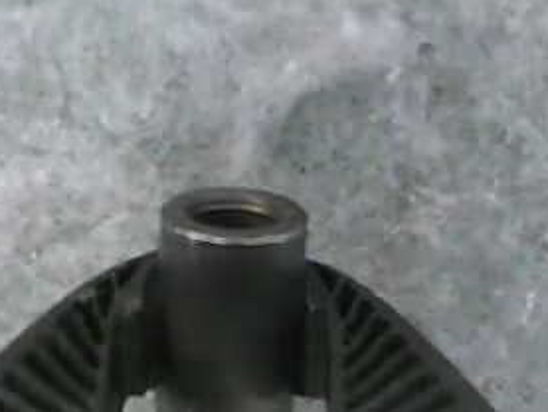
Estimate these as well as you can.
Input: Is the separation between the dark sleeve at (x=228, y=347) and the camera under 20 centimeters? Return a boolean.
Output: True
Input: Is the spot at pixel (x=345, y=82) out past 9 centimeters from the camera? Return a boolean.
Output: True
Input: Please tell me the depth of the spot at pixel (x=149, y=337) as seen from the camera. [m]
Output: The estimated depth of the spot at pixel (x=149, y=337) from the camera is 0.12 meters.
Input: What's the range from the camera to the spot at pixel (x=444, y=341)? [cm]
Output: The spot at pixel (x=444, y=341) has a depth from the camera of 14 centimeters.
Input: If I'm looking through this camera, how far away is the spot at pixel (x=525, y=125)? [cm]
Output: The spot at pixel (x=525, y=125) lies at roughly 14 centimeters from the camera.
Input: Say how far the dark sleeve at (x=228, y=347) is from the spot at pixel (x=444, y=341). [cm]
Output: The Euclidean distance from the dark sleeve at (x=228, y=347) to the spot at pixel (x=444, y=341) measures 4 centimeters.
